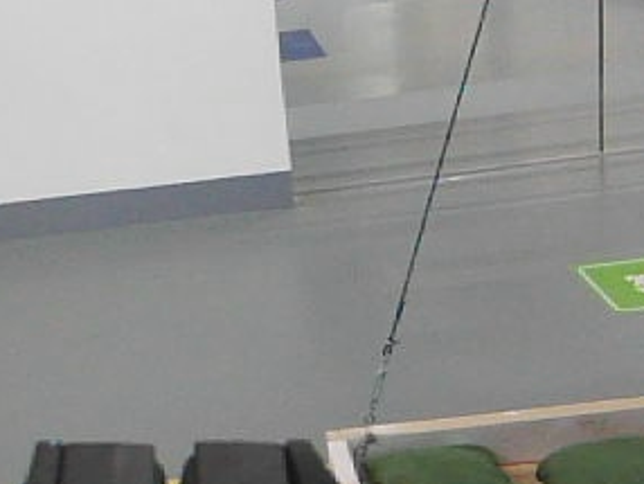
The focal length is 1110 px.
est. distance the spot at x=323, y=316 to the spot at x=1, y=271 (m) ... 1.0
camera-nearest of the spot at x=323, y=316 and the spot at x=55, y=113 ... spot at x=323, y=316
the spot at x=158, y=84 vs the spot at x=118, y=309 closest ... spot at x=118, y=309
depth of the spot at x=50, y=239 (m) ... 3.1
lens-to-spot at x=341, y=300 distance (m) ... 2.5
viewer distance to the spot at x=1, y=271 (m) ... 2.9
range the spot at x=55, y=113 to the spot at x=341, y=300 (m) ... 1.1
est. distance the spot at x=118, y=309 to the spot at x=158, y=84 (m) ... 0.8
